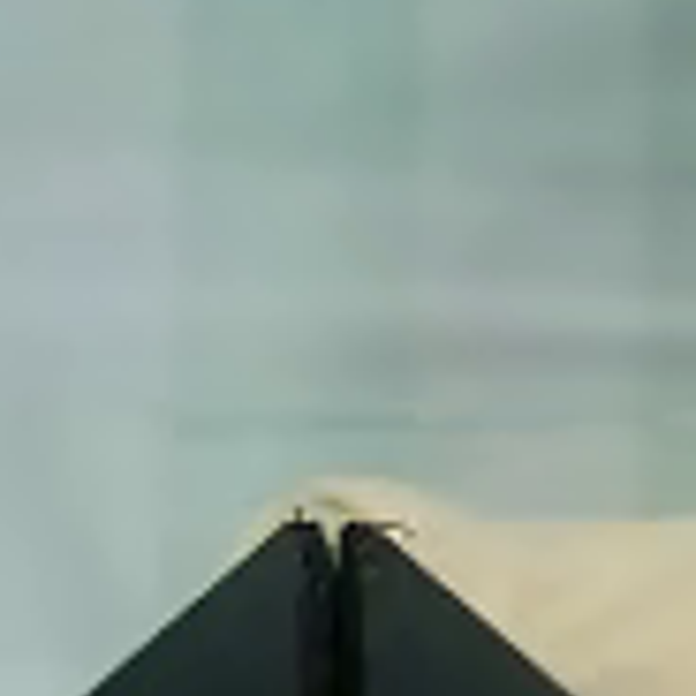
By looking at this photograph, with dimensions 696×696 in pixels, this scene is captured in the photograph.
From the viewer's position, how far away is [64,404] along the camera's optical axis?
0.880 ft

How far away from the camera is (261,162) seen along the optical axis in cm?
27.7

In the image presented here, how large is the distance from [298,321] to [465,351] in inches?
1.06

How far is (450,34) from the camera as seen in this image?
0.285 m

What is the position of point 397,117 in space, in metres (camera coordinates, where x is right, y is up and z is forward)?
(0.008, 0.036, 0.282)

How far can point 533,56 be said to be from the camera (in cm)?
28.8

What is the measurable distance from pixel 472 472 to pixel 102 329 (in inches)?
2.42

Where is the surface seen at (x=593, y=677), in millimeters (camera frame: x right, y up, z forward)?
(39, -52, 286)

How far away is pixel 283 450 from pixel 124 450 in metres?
0.024

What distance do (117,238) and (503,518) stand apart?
2.90 inches

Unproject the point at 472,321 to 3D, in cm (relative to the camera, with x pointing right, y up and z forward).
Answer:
(1.9, 0.4, 28.4)

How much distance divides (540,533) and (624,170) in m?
0.060

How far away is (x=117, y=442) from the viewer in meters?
0.270

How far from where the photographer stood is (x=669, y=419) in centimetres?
29.1

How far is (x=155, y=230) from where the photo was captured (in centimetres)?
27.2

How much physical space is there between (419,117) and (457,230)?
0.019m

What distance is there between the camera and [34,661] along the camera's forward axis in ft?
0.872

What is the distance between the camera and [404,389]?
11.05 inches
